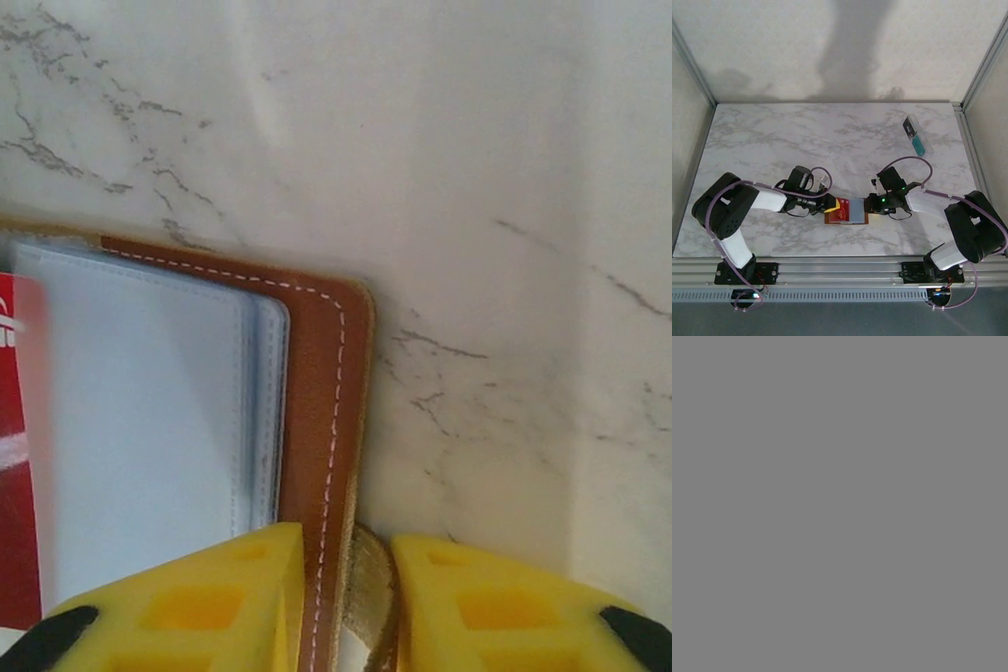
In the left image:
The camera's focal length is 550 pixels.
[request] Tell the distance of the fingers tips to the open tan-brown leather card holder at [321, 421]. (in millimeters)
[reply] 25
